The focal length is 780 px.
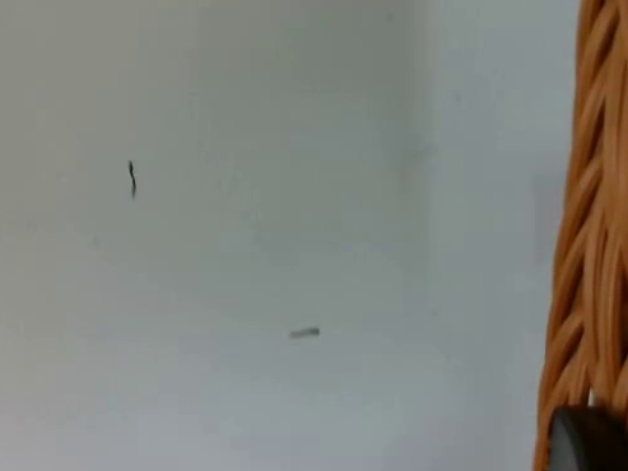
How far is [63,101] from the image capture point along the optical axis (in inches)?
11.26

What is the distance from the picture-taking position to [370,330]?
35.9 centimetres

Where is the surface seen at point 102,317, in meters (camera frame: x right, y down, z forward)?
(-0.082, 0.032, 0.306)

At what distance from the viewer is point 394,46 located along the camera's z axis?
13.29 inches

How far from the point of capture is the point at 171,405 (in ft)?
1.065

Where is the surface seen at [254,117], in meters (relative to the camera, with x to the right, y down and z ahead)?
(-0.024, -0.048, 0.316)

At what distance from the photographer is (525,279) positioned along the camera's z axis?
1.288ft

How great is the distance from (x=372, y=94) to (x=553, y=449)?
23.3cm

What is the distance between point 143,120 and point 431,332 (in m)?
0.169

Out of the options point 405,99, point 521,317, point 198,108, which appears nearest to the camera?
point 198,108

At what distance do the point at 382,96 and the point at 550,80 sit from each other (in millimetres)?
93

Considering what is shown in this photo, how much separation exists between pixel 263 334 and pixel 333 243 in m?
0.050

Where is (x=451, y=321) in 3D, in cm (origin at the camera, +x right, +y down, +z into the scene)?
(6.7, 4.2, 37.8)

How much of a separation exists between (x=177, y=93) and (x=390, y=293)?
13.3 cm

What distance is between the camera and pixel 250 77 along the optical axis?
312mm

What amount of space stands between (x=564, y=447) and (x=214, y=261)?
216 mm

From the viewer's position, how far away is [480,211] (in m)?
0.373

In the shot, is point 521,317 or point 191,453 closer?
point 191,453

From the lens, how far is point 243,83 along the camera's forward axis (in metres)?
0.311

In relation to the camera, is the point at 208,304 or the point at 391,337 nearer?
the point at 208,304

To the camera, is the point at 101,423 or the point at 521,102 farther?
the point at 521,102

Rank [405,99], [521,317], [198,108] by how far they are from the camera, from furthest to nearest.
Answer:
[521,317] → [405,99] → [198,108]

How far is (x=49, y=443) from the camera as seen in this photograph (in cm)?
30.6
